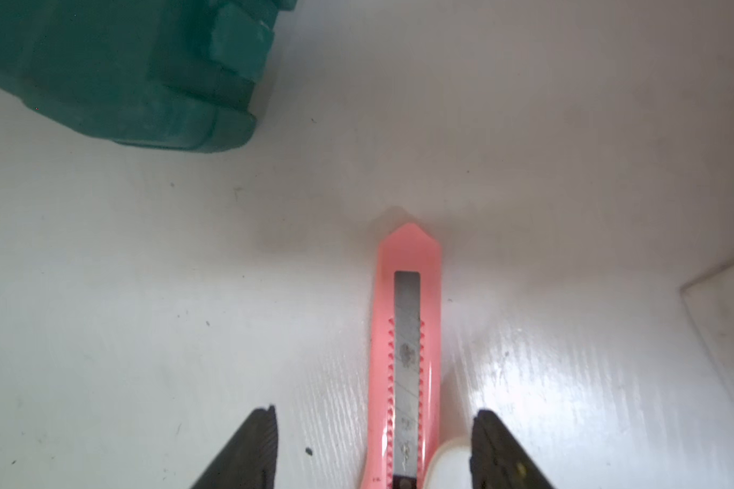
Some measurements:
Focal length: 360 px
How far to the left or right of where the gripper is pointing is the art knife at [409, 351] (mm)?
Right by 14 mm
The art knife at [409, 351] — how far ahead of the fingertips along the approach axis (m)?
0.044 m
